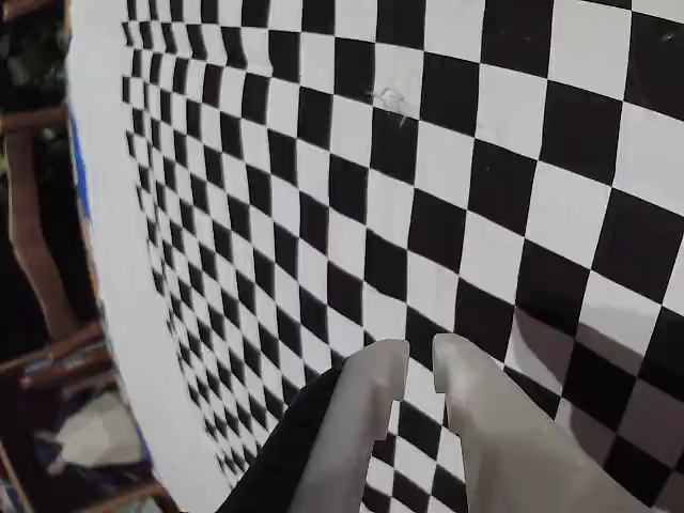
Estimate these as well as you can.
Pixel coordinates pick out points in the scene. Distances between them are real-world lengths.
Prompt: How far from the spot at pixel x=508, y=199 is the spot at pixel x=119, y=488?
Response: about 131.1 cm

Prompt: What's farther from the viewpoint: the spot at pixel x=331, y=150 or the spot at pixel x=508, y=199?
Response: the spot at pixel x=331, y=150

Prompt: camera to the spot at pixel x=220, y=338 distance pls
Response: about 32.7 cm

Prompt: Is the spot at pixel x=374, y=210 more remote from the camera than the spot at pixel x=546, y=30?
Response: yes

